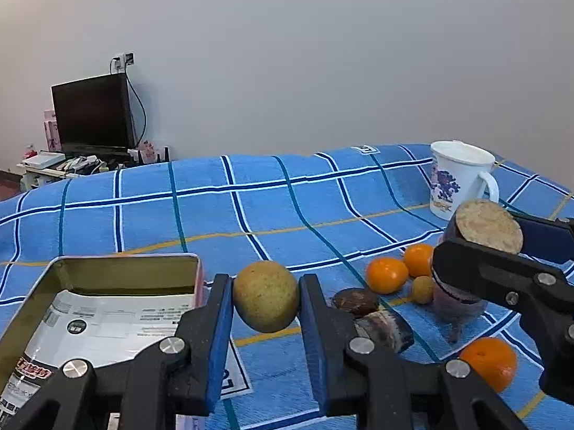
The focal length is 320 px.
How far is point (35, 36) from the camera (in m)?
1.939
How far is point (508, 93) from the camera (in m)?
1.010
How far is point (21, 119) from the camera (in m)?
2.394
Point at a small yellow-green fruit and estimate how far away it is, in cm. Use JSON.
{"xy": [266, 299], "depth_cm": 10.6}
